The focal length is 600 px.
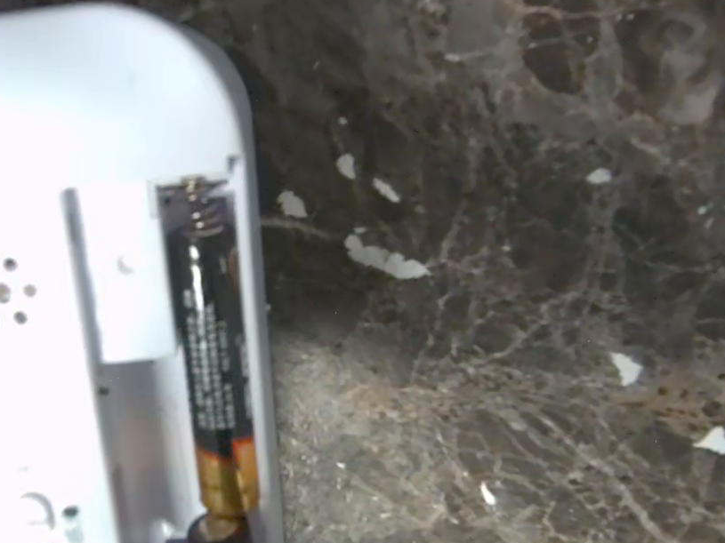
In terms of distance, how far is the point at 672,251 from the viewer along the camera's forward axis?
0.141 m

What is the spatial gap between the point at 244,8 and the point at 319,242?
0.150 ft

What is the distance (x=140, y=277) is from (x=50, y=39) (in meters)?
0.030

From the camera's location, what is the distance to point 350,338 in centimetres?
13.4

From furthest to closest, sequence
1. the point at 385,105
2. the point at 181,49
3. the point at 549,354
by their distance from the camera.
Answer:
1. the point at 549,354
2. the point at 385,105
3. the point at 181,49

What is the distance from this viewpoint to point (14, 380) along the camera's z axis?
2.98 inches

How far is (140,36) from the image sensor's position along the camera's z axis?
0.068 m

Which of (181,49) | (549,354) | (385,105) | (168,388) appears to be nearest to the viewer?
(181,49)

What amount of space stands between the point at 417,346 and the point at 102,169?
0.275ft

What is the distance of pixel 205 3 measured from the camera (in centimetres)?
11.0

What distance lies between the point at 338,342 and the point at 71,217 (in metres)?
0.073

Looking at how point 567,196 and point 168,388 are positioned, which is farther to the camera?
point 567,196

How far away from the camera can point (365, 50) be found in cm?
11.8

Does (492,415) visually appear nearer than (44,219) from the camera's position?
No

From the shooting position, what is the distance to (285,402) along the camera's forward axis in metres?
0.136

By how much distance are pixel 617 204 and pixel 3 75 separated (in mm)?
117

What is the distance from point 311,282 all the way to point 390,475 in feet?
0.159

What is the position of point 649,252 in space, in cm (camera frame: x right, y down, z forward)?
(5.6, -0.4, 14.0)

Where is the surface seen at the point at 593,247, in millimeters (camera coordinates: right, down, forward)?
(45, -5, 138)

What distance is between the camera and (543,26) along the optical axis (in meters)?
0.123

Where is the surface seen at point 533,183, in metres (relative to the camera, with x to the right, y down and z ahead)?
(0.032, -0.016, 0.132)

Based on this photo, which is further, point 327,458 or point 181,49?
point 327,458

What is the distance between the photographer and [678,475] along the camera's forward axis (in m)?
0.157
